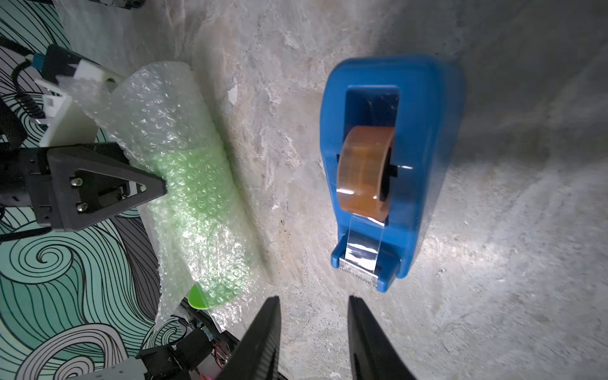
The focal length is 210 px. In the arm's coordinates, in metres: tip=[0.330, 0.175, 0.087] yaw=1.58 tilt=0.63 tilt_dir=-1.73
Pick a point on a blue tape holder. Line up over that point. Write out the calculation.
Blue tape holder: pixel (425, 148)
Where the gripper would land: (349, 259)
Gap right in the picture ≈ 0.030 m
Gap up in the picture ≈ 0.066 m
Picture right, in the arm's axes = (cos(yaw), sin(yaw)) = (cos(1.58), sin(1.58)) = (-0.009, 1.000)
Picture up, in the arm's axes = (-sin(yaw), cos(yaw)) = (-1.000, -0.009)
Move = gap right · picture right + gap up · picture up = 0.030 · (-0.009, 1.000) + 0.066 · (-1.000, -0.009) = (-0.066, 0.029) m
Target = tip + move = (0.330, 0.175) + (-0.066, 0.029) = (0.264, 0.204) m
Distance to move = √((-0.066)² + 0.029²) = 0.072 m
Already lined up (within 0.02 m)? 0.072 ≥ 0.02, so no
